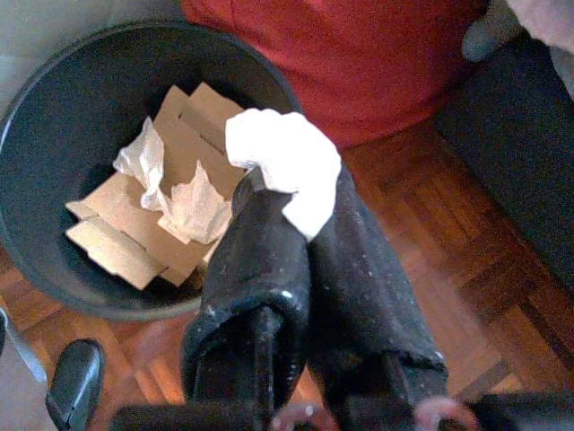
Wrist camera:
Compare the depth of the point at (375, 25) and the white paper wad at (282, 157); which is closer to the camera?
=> The white paper wad at (282, 157)
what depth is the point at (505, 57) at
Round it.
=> 46 cm
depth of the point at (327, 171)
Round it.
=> 7 cm
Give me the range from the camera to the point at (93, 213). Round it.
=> 43 cm
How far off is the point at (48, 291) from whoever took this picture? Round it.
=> 32 cm
